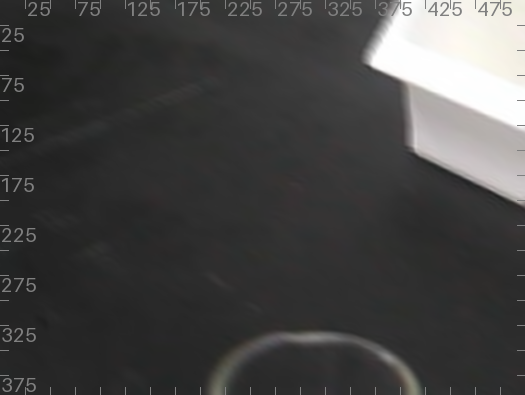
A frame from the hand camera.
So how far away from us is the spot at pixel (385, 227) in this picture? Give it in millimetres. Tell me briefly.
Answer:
About 508 millimetres.
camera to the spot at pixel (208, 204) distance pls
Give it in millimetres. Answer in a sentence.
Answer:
It's roughly 530 millimetres from the lens.
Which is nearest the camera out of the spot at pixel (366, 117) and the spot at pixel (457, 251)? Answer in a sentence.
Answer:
The spot at pixel (457, 251) is the nearer one.
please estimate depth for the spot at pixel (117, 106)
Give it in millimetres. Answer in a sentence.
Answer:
It's about 631 millimetres away.
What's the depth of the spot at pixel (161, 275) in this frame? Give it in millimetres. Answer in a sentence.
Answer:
The camera is 474 millimetres from the spot at pixel (161, 275).
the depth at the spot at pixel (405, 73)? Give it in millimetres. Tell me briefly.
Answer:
Estimated at 487 millimetres.
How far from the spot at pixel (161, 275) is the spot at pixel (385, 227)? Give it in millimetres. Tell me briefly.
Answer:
Roughly 118 millimetres in a straight line.
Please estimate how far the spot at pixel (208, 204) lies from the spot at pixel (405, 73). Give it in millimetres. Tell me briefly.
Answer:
125 millimetres
